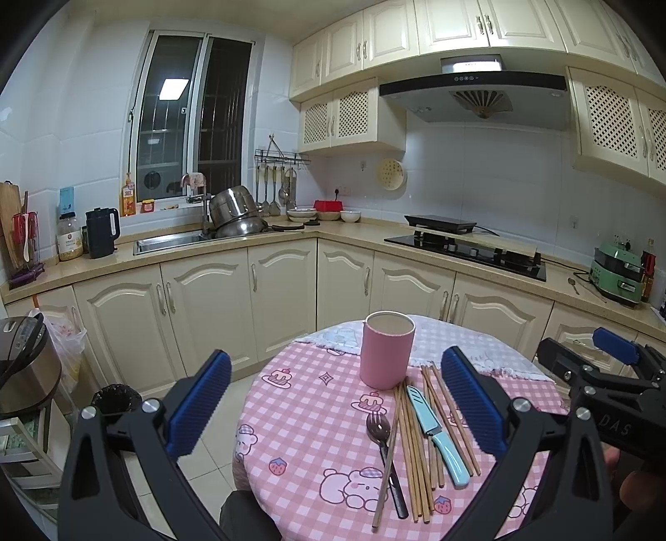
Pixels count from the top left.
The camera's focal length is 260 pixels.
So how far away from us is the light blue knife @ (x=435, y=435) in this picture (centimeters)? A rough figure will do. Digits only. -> 28
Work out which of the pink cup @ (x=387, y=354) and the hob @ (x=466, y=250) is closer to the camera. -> pink cup
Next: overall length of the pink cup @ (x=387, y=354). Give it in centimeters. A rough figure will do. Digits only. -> 13
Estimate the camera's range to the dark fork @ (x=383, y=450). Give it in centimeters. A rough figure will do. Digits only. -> 27
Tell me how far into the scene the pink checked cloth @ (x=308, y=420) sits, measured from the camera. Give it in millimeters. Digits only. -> 325
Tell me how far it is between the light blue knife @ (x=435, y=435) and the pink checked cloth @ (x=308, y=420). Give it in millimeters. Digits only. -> 180
